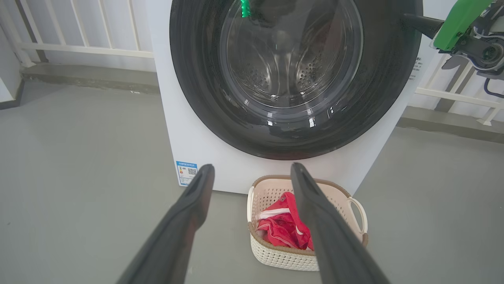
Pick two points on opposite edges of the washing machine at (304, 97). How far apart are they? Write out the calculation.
Physical size ~ 59.5 cm
Opposite edges: (161, 97), (410, 97)
Size in pixels = 410 - 161 = 249 px
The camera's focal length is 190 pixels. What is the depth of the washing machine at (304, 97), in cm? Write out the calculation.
Depth = focal length * physical size / size in pixels = 190 * 59.5 / 249 = 45.4 cm
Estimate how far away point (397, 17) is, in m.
0.319
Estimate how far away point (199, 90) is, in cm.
43.2
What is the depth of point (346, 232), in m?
0.063
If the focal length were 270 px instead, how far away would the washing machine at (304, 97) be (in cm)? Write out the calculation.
Depth = focal length * physical size / size in pixels = 270 * 59.5 / 249 = 64.5 cm
